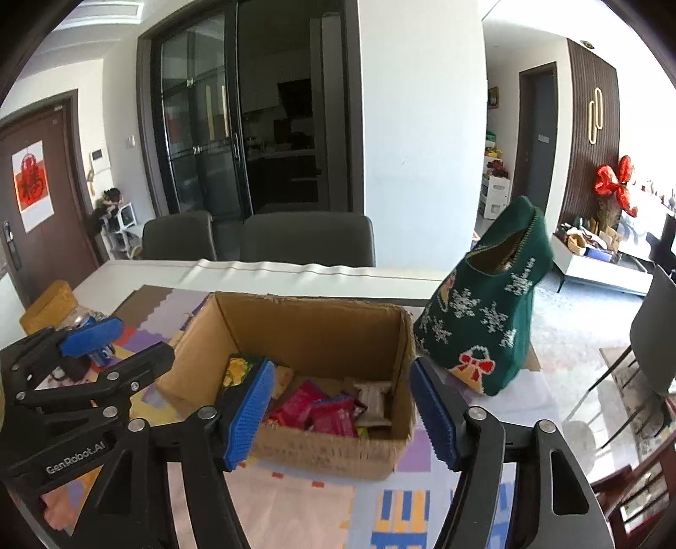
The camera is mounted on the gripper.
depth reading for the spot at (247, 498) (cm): 22.0
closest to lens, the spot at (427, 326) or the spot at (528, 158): spot at (427, 326)
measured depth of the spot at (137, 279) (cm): 65.1
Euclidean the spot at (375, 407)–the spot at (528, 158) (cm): 354.8
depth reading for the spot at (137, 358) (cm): 10.3
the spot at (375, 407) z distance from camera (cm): 29.0
